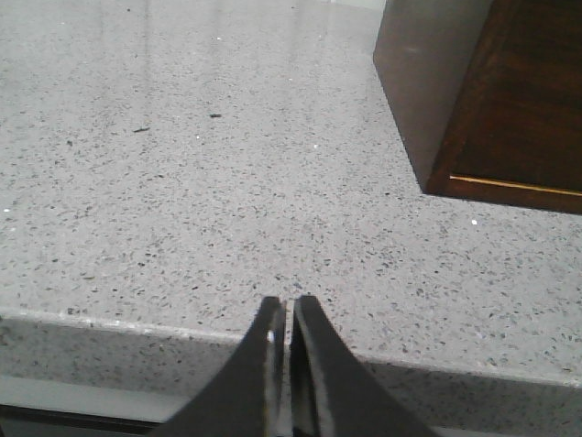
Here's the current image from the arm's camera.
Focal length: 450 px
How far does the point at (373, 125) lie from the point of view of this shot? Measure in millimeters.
336 mm
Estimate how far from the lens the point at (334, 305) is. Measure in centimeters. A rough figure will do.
19 cm
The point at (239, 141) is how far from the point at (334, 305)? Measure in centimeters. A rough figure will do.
14 cm
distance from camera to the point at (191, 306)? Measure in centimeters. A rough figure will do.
18 cm
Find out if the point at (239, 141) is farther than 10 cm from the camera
yep
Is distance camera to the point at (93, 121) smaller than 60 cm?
yep
